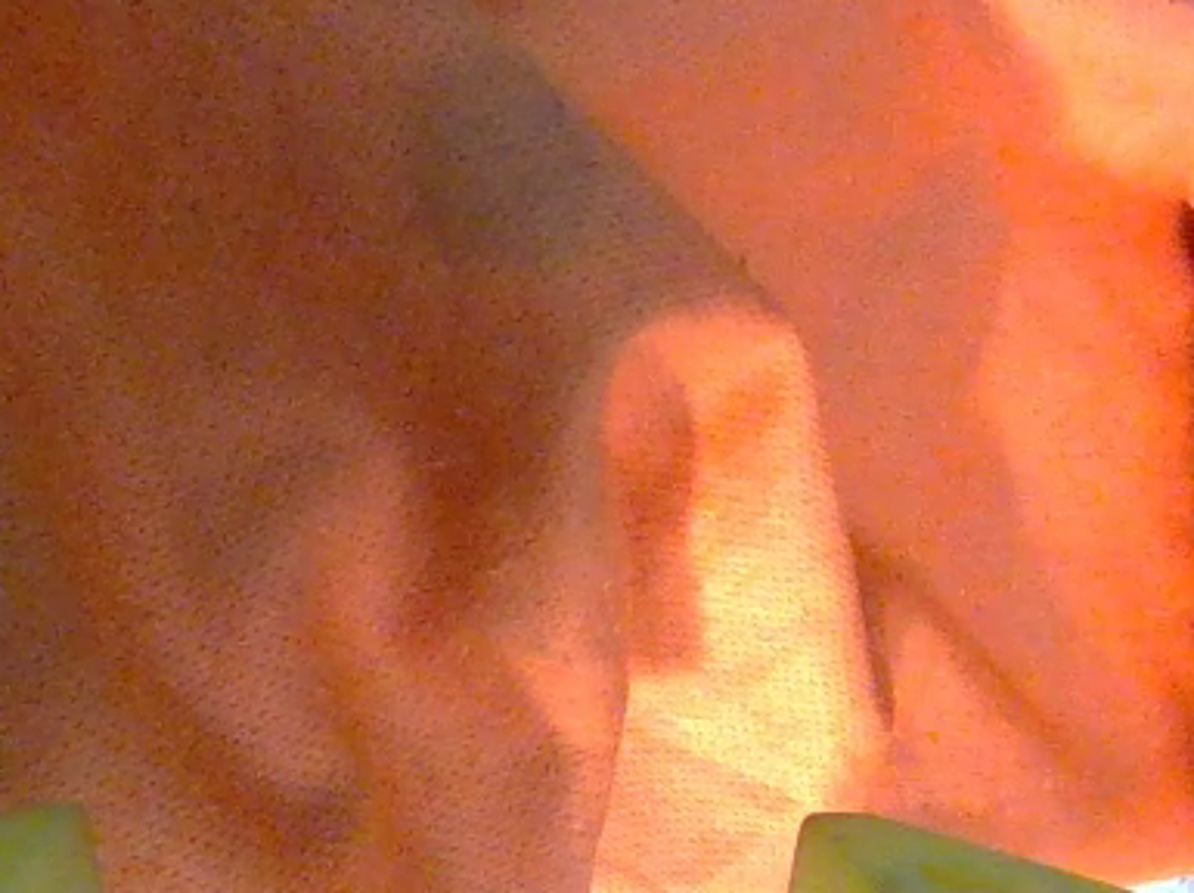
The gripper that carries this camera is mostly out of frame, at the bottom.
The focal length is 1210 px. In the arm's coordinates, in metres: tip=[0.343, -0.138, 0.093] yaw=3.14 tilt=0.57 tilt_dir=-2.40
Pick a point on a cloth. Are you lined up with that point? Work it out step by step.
Cloth: at (463, 308)
Going straight down, the gripper lands at: (242, 679)
Gap right in the image ≈ 0.027 m
Gap up in the image ≈ 0.044 m
Image right, in the arm's axes = (cos(yaw), sin(yaw)) = (cos(3.14), sin(3.14)) = (-1.000, 0.002)
Image up, in the arm's axes = (-sin(yaw), cos(yaw)) = (-0.002, -1.000)
Move = gap right × image right + gap up × image up = 0.027 × (-1.000, 0.002) + 0.044 × (-0.002, -1.000) = (-0.027, -0.044) m
Goal = tip + move = (0.343, -0.138) + (-0.027, -0.044) = (0.316, -0.182) m
Length of the move = √((-0.027)² + (-0.044)²) = 0.052 m
Lined up (within 0.02 m)? 0.052 ≥ 0.02, so no
